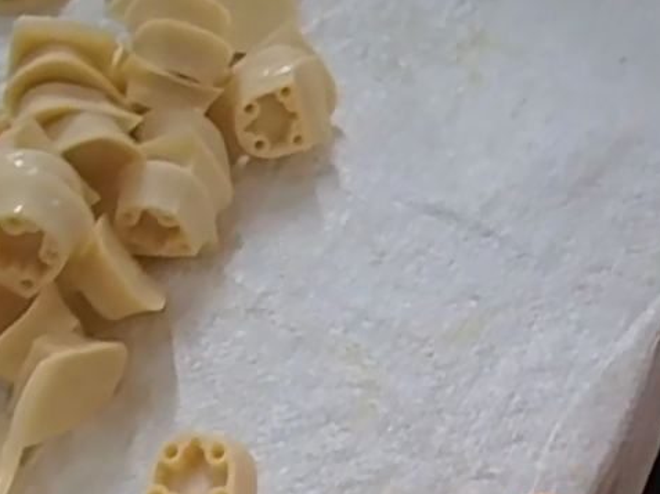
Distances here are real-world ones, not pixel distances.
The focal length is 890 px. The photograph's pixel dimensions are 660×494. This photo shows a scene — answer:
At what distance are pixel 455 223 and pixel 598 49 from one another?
0.441 feet

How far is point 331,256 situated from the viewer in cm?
37.1

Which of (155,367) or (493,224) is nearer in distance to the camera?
(155,367)

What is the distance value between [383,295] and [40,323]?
0.434 ft

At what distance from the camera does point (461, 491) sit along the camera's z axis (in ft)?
0.98

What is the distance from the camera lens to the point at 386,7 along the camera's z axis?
468 mm

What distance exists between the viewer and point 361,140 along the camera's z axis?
0.41 metres

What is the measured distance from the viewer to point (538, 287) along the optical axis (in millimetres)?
353

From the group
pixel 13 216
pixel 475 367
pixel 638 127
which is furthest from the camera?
pixel 638 127

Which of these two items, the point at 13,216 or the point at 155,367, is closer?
the point at 13,216

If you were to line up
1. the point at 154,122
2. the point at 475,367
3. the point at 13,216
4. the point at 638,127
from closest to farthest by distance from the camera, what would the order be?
the point at 13,216 → the point at 475,367 → the point at 154,122 → the point at 638,127

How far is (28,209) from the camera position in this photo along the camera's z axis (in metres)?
0.29

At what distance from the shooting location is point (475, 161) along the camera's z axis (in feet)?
1.31

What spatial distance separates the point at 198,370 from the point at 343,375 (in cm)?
5.6

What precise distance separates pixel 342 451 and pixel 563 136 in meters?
0.18

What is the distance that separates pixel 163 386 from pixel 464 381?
0.370 ft

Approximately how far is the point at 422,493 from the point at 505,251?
112 millimetres

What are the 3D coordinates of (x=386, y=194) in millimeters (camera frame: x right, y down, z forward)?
(25, -23, 390)

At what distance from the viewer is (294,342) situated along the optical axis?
344 millimetres

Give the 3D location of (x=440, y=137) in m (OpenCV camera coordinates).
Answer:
(0.050, -0.050, 0.411)

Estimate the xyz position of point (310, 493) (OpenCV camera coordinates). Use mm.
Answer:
(-7, 85, 301)

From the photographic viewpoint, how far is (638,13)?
460 mm
